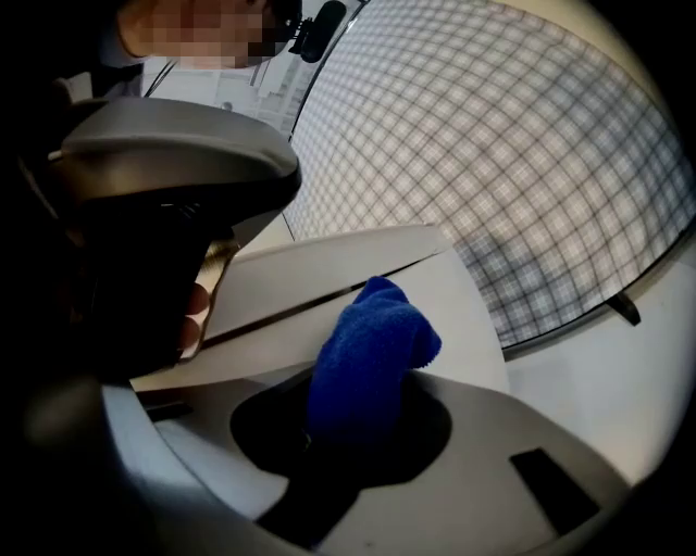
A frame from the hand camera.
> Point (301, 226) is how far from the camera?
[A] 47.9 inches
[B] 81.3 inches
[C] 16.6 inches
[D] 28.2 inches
A
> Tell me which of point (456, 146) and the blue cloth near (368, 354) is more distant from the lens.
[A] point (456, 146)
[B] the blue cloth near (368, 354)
A
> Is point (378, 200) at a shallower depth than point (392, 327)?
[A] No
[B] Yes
A
